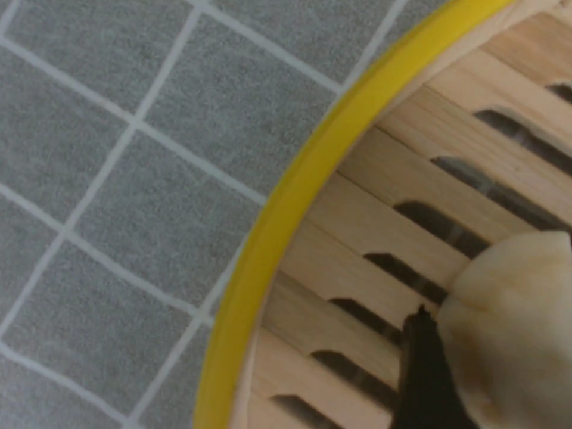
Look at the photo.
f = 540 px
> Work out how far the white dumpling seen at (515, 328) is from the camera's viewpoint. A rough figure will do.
I'd say 11 centimeters.
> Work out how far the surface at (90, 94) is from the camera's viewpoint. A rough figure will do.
I'd say 16 centimeters.
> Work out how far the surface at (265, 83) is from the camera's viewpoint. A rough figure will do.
I'd say 15 centimeters.
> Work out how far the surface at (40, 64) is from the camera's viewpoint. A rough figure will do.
I'd say 16 centimeters.
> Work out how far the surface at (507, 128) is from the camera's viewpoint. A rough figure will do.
I'd say 12 centimeters.
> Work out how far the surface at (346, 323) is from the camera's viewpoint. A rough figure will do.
I'd say 12 centimeters.
